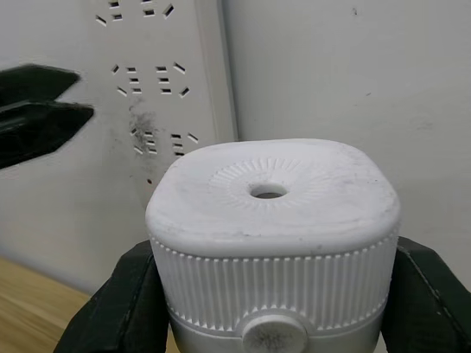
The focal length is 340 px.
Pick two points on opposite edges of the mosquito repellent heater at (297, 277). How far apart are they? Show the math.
Physical size ≈ 4.9 cm
Edges: (160, 277), (391, 277)
Size in the image = 391 - 160 = 231 px
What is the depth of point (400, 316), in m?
0.076
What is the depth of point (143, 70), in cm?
21.5
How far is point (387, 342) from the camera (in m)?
0.082
